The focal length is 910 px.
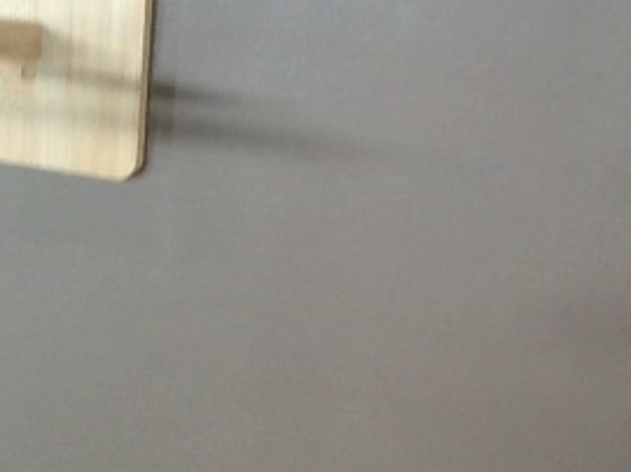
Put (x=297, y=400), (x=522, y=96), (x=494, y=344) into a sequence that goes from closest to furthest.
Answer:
(x=522, y=96) < (x=494, y=344) < (x=297, y=400)

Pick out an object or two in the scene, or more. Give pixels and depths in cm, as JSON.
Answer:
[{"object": "rack", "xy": [31, 40], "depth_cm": 62.0}]

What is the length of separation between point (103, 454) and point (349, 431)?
0.609 ft

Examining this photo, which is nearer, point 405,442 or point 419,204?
point 419,204

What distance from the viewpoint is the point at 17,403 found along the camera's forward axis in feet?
2.336

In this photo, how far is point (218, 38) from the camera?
0.617 metres

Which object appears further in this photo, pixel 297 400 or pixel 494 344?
pixel 297 400

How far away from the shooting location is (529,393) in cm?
62.5

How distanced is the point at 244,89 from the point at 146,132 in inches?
2.93

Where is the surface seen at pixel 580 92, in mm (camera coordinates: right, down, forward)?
(172, -94, 572)

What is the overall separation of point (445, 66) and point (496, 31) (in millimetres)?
40

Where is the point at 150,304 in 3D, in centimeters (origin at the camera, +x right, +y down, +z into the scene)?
(-11.3, 4.9, 67.1)

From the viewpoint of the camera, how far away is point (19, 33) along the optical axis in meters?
0.602

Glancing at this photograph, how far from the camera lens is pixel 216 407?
0.679 m

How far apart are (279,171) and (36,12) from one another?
0.185 metres

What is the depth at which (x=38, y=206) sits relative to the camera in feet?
2.205

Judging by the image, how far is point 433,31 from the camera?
585 millimetres

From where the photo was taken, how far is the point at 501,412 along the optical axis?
2.076 ft
